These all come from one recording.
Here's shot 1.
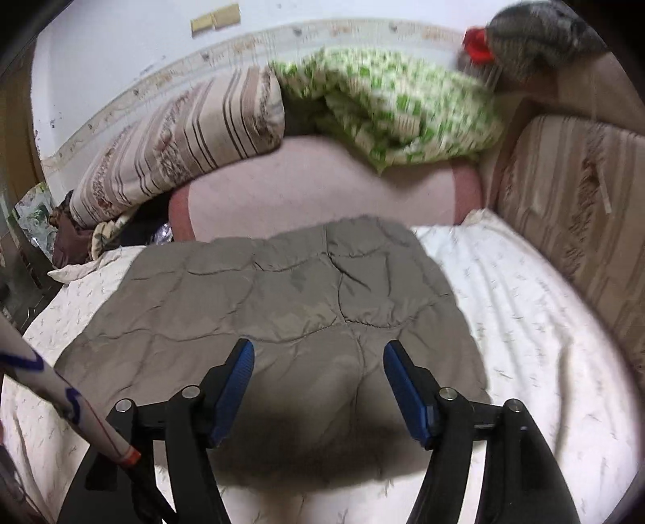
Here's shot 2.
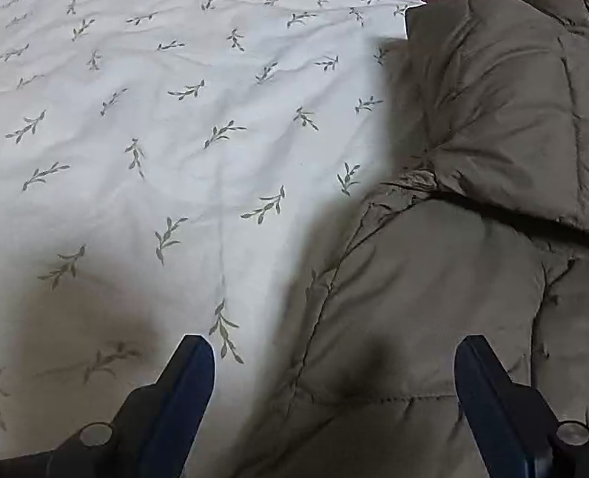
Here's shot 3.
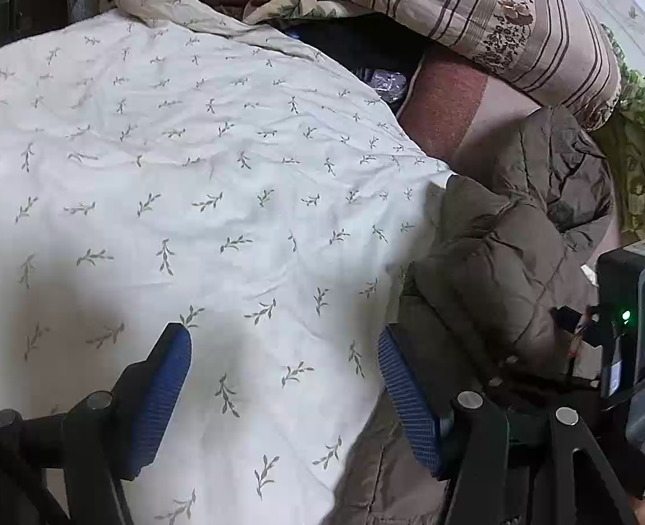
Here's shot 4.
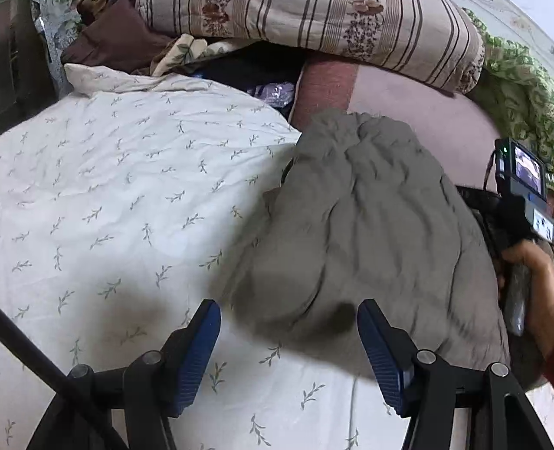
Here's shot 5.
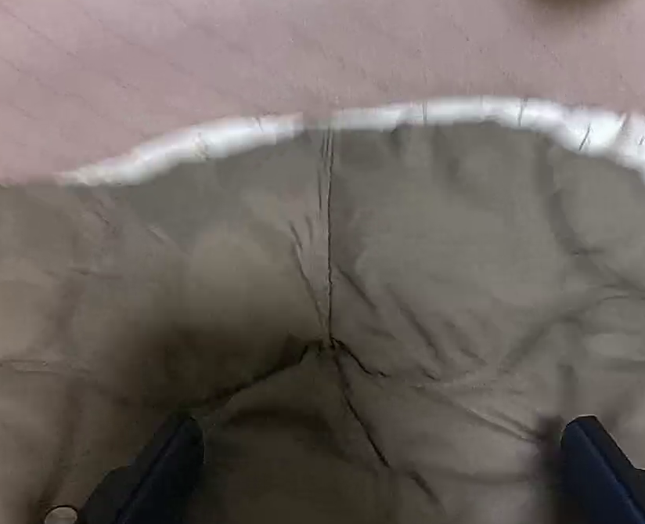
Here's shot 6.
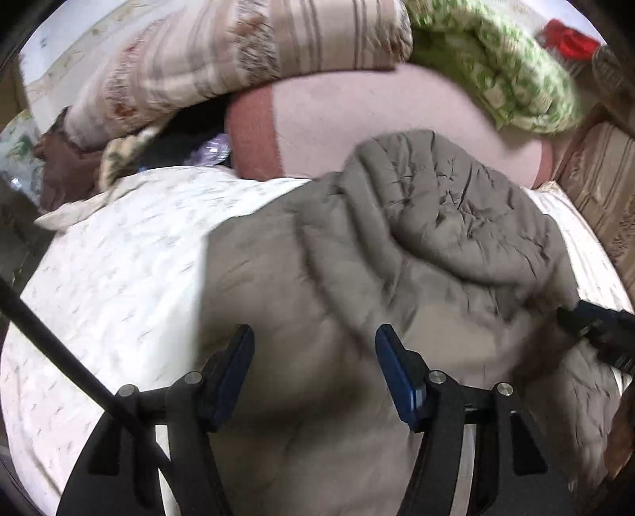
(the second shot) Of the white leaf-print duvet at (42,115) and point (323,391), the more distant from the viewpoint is the white leaf-print duvet at (42,115).
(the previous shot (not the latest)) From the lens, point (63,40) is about 12 in away.
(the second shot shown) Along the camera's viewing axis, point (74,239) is 8 in out.
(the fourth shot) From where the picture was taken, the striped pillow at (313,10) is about 15 in away.
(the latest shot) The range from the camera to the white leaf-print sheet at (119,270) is 11 in.
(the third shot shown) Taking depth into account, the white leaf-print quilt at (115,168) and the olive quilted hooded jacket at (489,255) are 12 in apart.
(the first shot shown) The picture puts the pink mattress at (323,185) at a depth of 20 in.
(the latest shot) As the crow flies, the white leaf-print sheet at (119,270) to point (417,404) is 16 in.
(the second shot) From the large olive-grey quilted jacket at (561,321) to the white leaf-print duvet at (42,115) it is 12 in.
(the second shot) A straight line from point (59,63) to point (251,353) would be 9 in long.
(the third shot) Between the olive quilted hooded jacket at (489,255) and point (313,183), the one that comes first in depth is the olive quilted hooded jacket at (489,255).
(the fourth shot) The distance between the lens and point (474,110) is 18 in.
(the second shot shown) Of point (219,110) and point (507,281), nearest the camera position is point (507,281).
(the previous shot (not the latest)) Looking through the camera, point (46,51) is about 12 in away.
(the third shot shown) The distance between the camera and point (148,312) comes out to 8 in.
